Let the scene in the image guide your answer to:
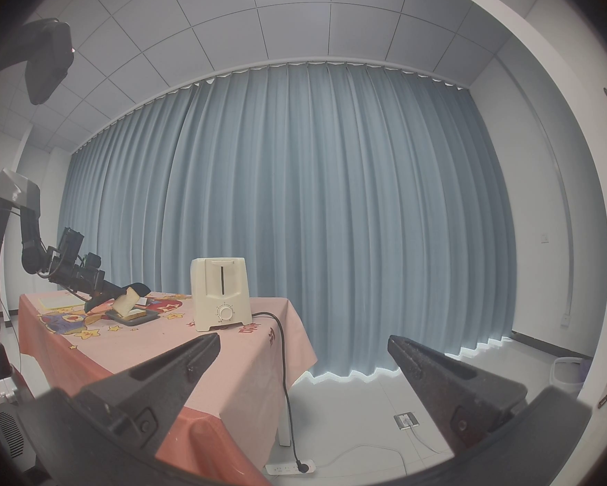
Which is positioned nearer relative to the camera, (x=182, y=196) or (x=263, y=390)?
(x=263, y=390)

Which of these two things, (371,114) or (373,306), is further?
(371,114)

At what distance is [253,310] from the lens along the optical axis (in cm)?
50.7

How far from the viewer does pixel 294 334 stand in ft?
1.785

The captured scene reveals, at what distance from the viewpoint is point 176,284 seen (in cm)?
124.9

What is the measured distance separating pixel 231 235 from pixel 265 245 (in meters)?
0.255

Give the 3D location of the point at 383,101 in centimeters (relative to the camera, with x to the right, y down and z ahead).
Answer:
(71.4, -128.4, 129.2)

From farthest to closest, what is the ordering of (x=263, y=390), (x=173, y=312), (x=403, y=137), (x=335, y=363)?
1. (x=403, y=137)
2. (x=335, y=363)
3. (x=173, y=312)
4. (x=263, y=390)

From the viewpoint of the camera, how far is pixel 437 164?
119.4 centimetres

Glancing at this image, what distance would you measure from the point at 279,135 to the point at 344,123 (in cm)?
53.4

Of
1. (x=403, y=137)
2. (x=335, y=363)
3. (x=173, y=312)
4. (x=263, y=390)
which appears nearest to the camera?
(x=263, y=390)

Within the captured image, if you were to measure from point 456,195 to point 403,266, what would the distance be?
0.770 m

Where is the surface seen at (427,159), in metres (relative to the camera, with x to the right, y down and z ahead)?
(1.000, -0.684, 1.214)

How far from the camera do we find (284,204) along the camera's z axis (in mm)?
1217

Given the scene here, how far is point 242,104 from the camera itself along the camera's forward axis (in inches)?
52.59

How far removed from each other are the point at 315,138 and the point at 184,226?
121.4 centimetres

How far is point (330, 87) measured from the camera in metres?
1.319

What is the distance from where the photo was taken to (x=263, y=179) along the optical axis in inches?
49.63

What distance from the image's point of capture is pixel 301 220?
1.239 metres

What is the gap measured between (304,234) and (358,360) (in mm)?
1010

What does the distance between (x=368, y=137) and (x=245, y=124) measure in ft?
3.353

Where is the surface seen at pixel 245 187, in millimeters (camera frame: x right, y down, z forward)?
(-427, -411, 1277)
